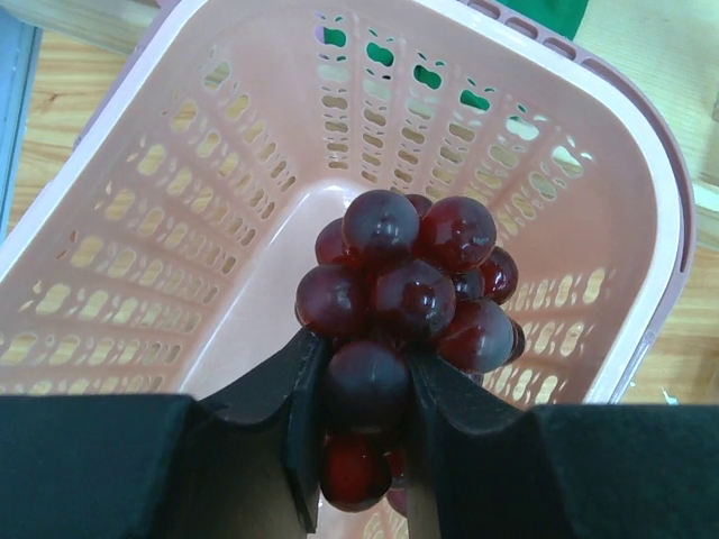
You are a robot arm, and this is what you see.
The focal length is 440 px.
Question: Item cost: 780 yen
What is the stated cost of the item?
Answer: The item costs 780 yen.

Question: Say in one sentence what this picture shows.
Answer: A dark gripper holds a bunch of dark red grapes over a pink plastic basket.

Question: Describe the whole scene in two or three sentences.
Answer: Seen from above, two black gripper fingers hold a cluster of shiny, dark red grapes. Beneath them is a pale pink plastic basket with rows of holes in its sides. The basket rests on a light wooden surface, with bits of green and blue visible near the edges of the view.

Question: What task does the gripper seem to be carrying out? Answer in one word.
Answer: Grasping

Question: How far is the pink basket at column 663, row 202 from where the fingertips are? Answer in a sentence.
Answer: The gap from the gripper tips to the pink basket at column 663, row 202 is around 10.4cm.

